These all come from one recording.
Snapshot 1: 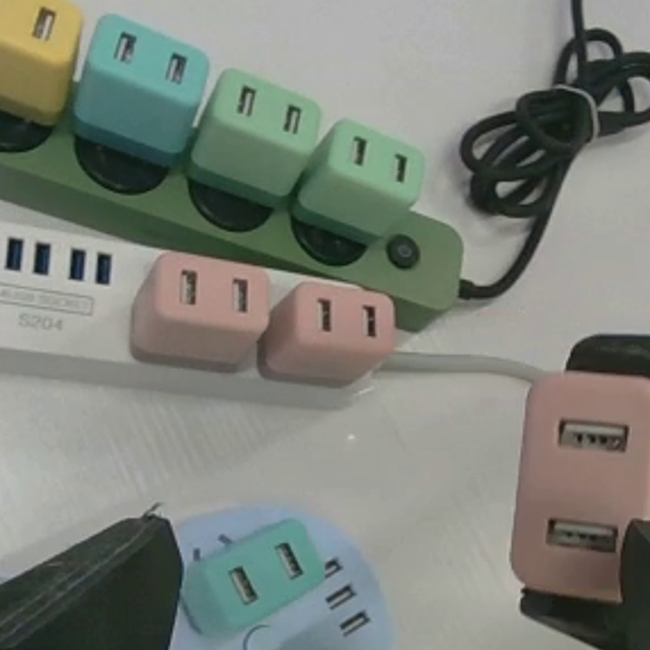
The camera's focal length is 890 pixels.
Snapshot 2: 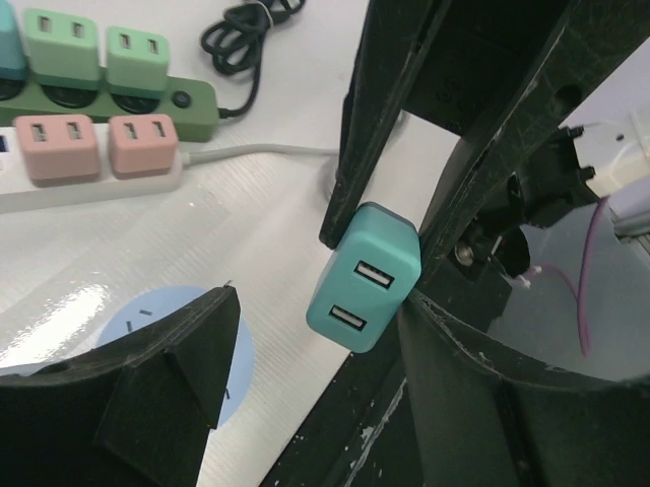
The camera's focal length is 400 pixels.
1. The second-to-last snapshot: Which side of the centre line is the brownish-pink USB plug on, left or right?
Right
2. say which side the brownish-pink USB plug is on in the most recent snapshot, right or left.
Left
